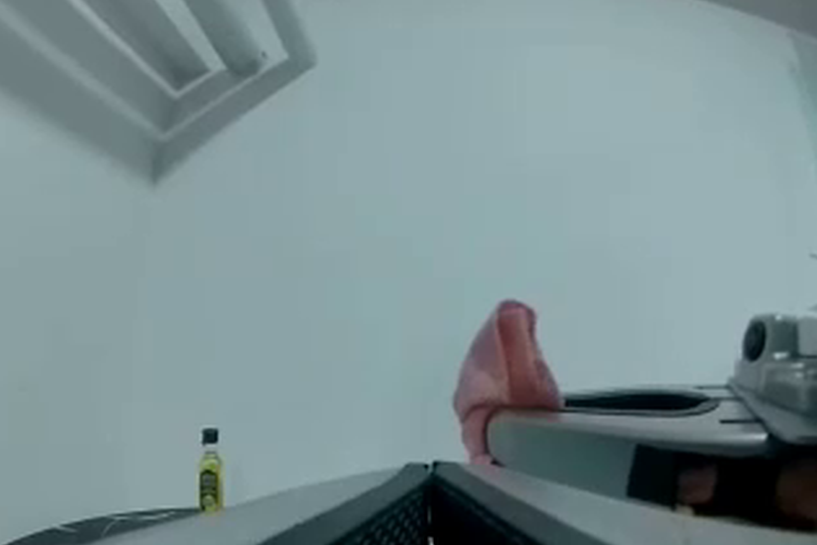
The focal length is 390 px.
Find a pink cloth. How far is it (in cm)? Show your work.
Pixel: (507, 367)
Endpoints: (455, 395), (547, 366)
Apparent size = sqrt((547 - 455)^2 + (395 - 366)^2) = 96 px
Physical size ≈ 4.2 cm
Distance from the camera = focal length * physical size / apparent size = 390 * 4.2 / 96 = 17.1 cm
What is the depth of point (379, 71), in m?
1.213
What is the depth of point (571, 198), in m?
1.124
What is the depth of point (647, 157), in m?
1.149
